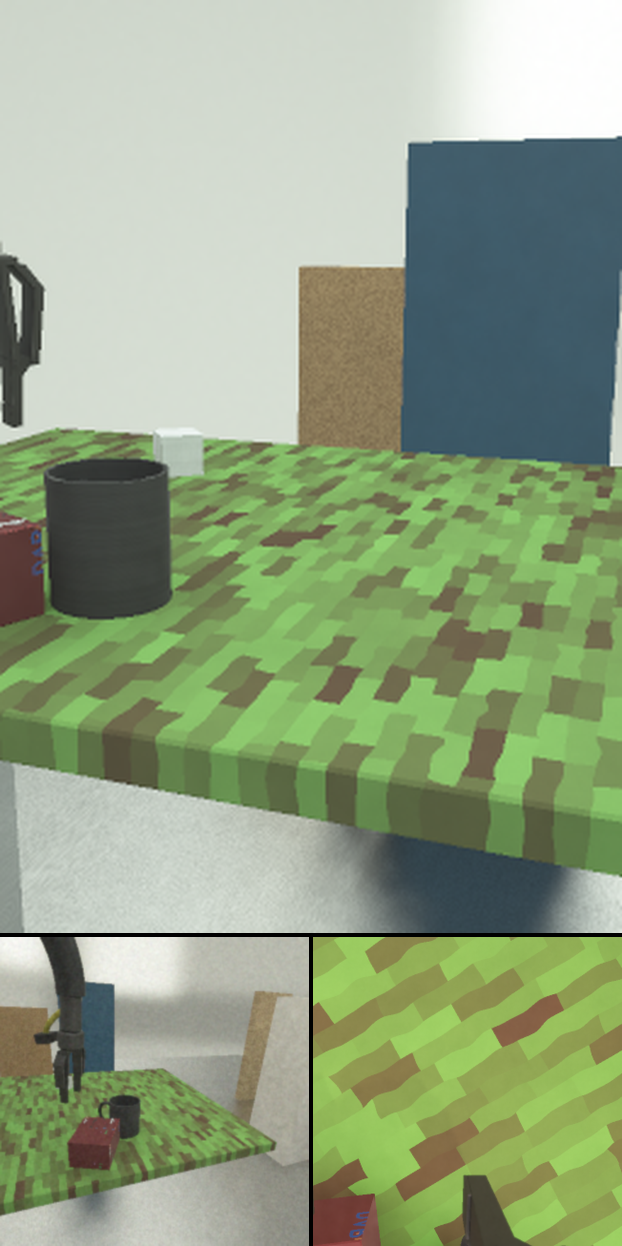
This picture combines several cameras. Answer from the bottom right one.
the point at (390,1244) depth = 24.3 centimetres
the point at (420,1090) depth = 23.5 centimetres
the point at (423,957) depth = 22.7 centimetres
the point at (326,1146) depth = 22.8 centimetres
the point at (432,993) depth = 23.0 centimetres
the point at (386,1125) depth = 23.4 centimetres
